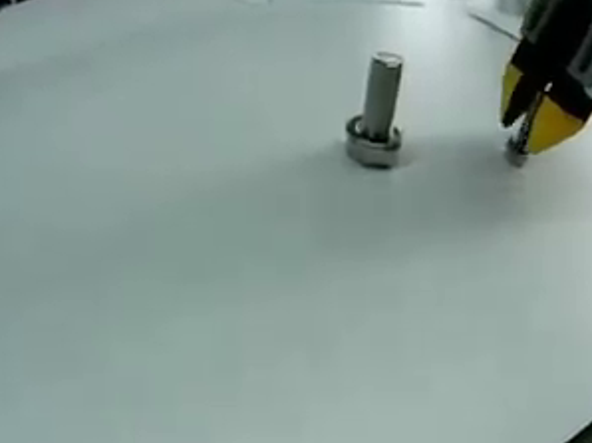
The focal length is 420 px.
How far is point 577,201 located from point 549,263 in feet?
0.284

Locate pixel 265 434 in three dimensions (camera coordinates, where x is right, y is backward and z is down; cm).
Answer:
(-1.1, -14.1, 7.8)

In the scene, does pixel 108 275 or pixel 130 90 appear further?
pixel 130 90

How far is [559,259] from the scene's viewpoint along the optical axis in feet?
0.710

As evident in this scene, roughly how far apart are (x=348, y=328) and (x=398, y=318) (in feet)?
0.078

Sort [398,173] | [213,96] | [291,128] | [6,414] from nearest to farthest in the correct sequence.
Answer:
[6,414] < [398,173] < [291,128] < [213,96]

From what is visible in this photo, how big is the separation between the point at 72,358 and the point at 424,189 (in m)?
0.211

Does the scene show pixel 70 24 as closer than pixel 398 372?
No

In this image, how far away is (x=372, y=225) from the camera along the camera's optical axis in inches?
8.70

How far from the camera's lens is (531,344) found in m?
0.175

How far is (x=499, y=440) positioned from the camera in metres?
0.141

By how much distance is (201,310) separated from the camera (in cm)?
17.9

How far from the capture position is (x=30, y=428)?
13.3 centimetres

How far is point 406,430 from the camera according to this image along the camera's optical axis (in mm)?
144

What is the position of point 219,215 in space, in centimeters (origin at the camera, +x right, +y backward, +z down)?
(-4.0, -22.1, -0.4)

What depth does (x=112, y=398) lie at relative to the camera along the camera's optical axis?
0.147 m

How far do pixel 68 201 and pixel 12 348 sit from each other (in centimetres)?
10.1

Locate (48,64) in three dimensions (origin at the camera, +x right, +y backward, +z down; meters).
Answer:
(-0.275, -0.406, -0.200)

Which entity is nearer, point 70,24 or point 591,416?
point 591,416

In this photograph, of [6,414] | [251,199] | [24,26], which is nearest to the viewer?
[6,414]

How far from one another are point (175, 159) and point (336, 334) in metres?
0.152

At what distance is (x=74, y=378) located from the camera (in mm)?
151

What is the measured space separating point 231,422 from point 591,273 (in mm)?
224
